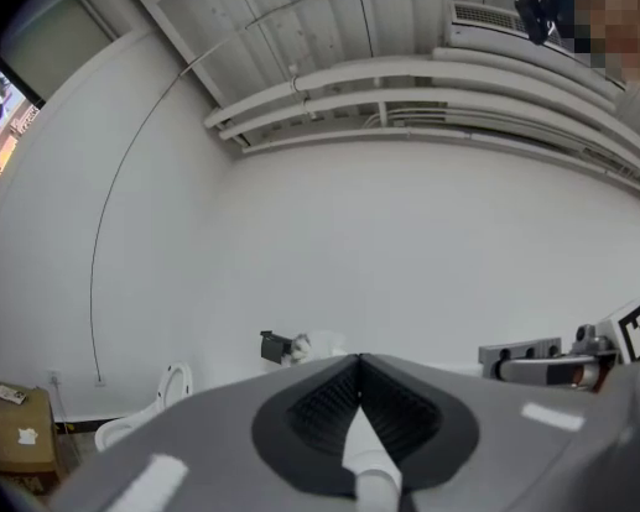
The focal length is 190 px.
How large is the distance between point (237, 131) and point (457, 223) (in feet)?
5.876

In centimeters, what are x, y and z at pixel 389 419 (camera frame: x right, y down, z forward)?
(3.1, 8.2, 6.9)

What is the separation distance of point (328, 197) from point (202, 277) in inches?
43.22

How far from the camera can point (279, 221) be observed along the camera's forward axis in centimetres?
122.8

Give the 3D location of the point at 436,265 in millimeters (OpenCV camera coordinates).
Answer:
(553, 41, 782)

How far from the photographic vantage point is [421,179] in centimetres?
96.4

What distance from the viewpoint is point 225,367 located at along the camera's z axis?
1017 millimetres

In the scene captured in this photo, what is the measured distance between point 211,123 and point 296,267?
148.3cm

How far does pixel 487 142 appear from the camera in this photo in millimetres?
842

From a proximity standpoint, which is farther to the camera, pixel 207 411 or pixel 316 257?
pixel 316 257

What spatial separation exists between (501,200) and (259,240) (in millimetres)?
1512

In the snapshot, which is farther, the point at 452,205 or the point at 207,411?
the point at 452,205

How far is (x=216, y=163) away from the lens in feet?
5.180

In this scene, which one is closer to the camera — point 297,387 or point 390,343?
point 297,387

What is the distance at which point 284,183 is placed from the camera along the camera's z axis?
135.0cm

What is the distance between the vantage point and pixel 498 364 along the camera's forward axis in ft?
0.424

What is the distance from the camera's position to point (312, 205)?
46.22 inches

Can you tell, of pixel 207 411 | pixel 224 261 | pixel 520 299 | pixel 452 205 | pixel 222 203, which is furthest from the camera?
pixel 222 203

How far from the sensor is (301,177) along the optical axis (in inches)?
51.50

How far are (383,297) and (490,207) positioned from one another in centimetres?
79.4

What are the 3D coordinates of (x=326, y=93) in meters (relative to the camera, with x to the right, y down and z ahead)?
(0.001, -1.158, 1.104)

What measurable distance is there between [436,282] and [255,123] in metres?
1.682

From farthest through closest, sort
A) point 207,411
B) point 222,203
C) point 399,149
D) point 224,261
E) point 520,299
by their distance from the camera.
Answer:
point 222,203, point 224,261, point 399,149, point 520,299, point 207,411
